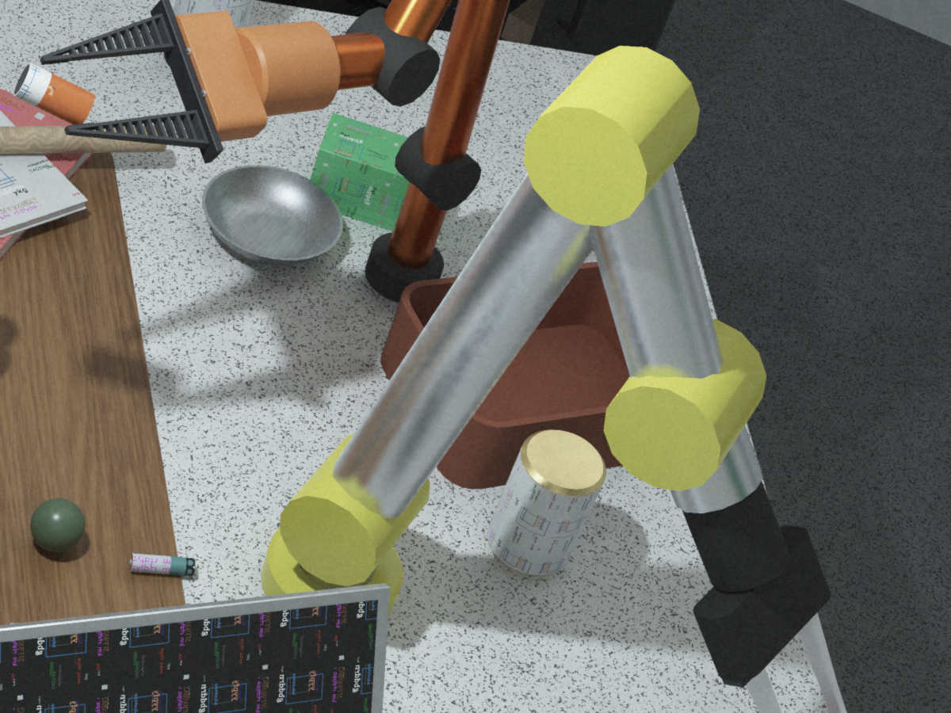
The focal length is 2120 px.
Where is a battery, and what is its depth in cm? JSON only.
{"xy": [54, 94], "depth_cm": 147.3}
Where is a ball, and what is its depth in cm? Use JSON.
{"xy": [58, 524], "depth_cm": 164.6}
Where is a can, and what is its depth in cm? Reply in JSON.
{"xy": [546, 502], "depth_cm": 173.6}
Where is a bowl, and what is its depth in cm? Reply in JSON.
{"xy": [272, 215], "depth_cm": 204.1}
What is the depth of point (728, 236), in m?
3.712
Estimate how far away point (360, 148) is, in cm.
204.6
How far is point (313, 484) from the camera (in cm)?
162.7
